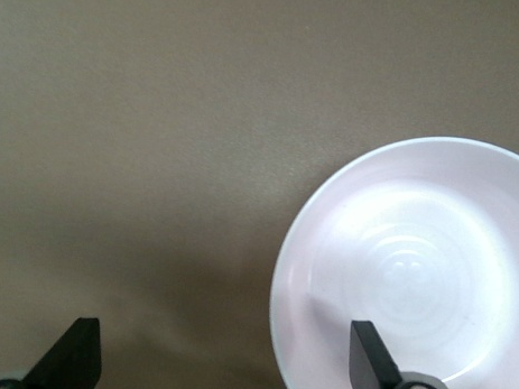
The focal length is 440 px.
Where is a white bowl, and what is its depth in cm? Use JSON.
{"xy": [445, 241], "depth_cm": 19.5}
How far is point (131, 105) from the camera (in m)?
0.21
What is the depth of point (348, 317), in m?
0.19
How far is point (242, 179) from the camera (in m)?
0.20
